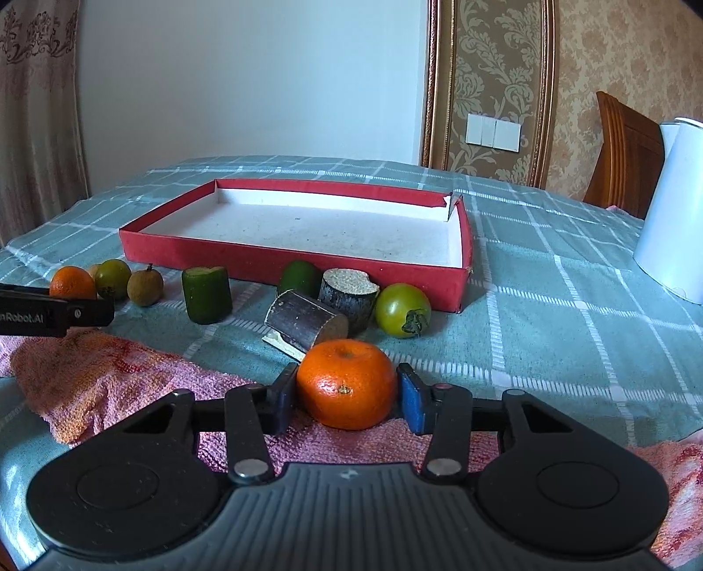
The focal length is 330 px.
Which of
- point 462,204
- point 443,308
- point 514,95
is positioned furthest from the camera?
point 514,95

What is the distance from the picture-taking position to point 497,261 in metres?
0.302

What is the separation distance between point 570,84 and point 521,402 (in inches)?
47.05

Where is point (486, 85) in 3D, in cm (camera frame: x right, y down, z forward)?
(39.3, -59.0, 73.9)

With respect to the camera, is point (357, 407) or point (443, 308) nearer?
point (357, 407)

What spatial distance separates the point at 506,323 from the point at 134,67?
1.291 meters

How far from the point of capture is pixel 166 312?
0.214 meters

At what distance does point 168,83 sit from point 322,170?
73.6 centimetres

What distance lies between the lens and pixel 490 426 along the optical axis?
0.083 m

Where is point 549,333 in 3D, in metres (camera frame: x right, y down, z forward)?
(0.148, 0.030, 0.208)

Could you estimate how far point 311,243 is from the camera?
1.028 feet

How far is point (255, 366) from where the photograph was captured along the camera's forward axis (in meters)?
0.178

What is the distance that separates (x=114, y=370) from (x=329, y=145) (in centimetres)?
93.5

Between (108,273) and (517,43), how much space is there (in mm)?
1085

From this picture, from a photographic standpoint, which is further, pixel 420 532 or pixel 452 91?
pixel 452 91

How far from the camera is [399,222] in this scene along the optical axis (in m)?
0.364

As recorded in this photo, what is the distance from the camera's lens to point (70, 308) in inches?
5.26

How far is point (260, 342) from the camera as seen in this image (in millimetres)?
195

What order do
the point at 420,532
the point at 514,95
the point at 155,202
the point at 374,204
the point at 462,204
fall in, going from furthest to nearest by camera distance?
1. the point at 514,95
2. the point at 155,202
3. the point at 374,204
4. the point at 462,204
5. the point at 420,532

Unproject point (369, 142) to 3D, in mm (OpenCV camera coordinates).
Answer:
(65, -455, 926)

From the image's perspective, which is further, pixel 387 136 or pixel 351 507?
pixel 387 136

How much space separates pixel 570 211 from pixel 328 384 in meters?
0.597

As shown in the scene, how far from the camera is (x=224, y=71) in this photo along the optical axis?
80.0 cm
